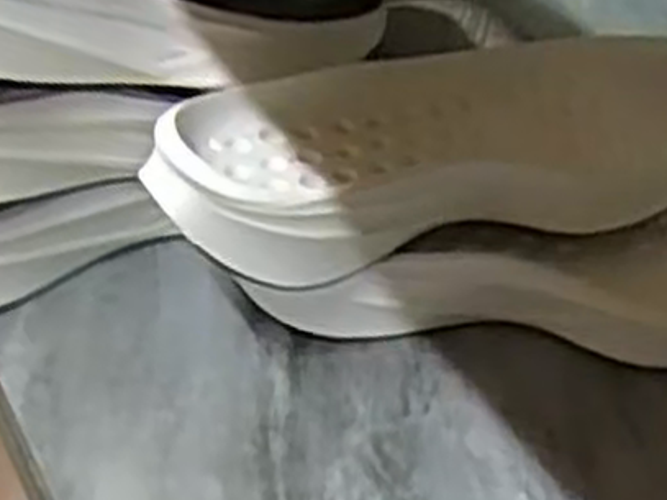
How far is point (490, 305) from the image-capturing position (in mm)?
578

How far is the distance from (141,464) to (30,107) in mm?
163

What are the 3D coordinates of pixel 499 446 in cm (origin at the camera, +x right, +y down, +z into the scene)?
(7.1, 8.4, 53.9)

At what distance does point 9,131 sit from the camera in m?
0.545

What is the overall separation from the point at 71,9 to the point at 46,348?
6.08 inches

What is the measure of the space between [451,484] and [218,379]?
11.7 centimetres

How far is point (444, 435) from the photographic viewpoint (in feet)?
1.784

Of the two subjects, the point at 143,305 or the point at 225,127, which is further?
the point at 143,305

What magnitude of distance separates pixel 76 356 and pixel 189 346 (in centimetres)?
5.3

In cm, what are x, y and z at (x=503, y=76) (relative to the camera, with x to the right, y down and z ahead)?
(8.1, -8.2, 61.8)

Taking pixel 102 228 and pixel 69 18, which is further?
pixel 102 228

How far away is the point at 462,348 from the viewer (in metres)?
0.590

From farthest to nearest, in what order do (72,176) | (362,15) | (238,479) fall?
(362,15) > (72,176) > (238,479)

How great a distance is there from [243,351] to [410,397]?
0.081m

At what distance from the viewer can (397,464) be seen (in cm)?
53.1

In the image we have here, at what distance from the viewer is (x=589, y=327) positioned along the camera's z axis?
0.578 m

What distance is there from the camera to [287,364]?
578 millimetres

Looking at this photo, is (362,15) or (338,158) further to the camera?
(362,15)

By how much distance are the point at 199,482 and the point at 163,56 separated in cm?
18.9

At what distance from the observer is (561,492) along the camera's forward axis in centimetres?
52.4

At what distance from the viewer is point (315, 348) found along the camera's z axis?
587 millimetres

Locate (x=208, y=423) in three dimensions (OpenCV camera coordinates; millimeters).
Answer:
(-55, 76, 544)

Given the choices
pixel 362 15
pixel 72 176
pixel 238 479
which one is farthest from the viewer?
pixel 362 15
